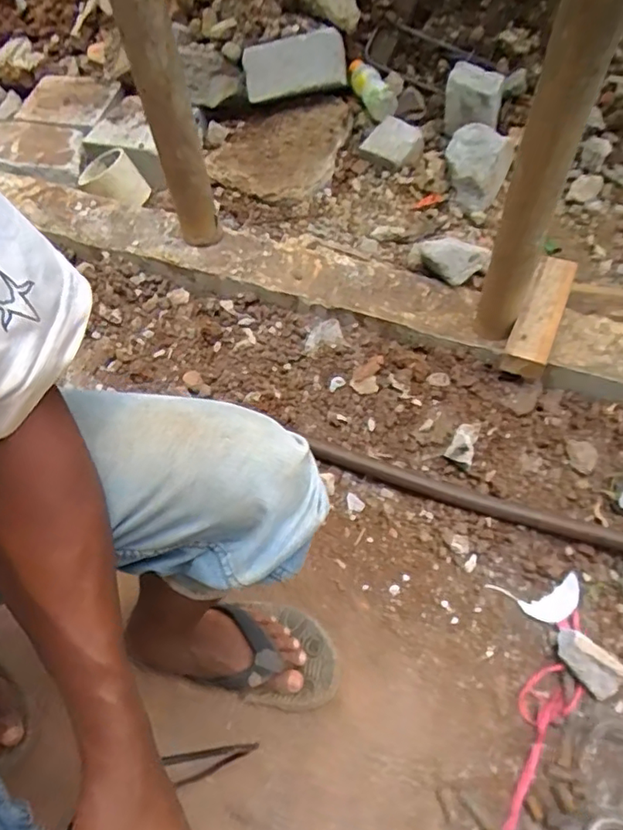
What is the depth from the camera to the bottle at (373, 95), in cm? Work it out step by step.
Edges: (352, 60), (390, 116)
True span across the view ≈ 14.1 cm
Apparent span = sqrt((390 - 352)^2 + (116 - 60)^2) = 68 px
Focal length ≈ 550 px
Depth = focal length * true span / apparent span = 550 * 14.1 / 68 = 114.0 cm
